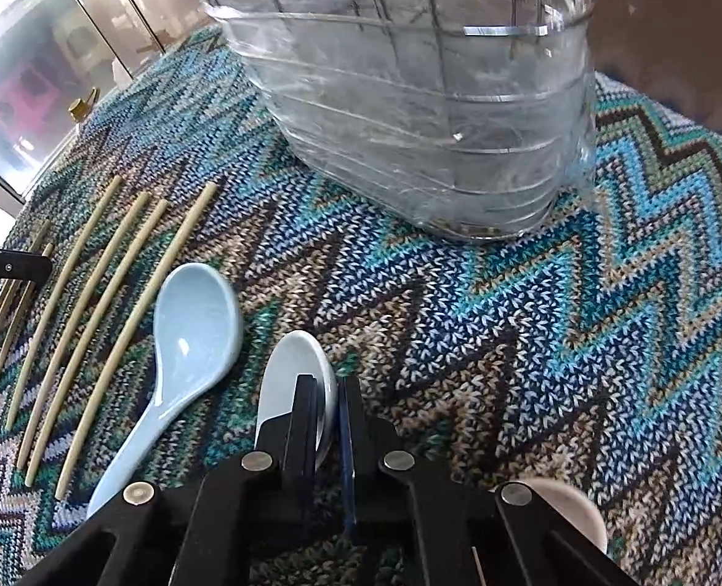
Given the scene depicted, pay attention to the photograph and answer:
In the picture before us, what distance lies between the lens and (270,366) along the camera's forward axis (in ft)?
0.448

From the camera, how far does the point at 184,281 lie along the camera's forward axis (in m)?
0.144

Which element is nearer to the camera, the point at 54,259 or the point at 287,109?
the point at 287,109

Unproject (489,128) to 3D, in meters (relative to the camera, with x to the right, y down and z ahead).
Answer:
(0.036, -0.045, 0.093)

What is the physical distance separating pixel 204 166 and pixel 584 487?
9.76 inches

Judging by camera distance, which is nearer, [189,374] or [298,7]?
[298,7]

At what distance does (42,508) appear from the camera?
0.132 meters

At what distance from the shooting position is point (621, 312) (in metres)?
0.122

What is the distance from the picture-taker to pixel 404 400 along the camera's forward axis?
131 mm

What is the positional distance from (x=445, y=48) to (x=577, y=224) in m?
0.102

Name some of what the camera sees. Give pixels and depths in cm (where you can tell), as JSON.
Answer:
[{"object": "chopsticks", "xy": [97, 312], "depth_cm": 17.3}, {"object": "clear plastic container", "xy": [441, 117]}, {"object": "light blue ceramic spoon", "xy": [189, 344], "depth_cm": 14.3}, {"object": "white ceramic spoon", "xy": [284, 387]}]

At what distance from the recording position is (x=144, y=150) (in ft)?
0.755

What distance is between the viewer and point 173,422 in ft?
0.471

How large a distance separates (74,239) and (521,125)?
0.906ft

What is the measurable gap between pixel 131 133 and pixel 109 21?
548 millimetres

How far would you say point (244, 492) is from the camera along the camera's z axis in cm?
6.4

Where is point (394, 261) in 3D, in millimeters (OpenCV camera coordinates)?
(14, -13, 154)

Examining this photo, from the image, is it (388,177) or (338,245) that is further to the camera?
(338,245)
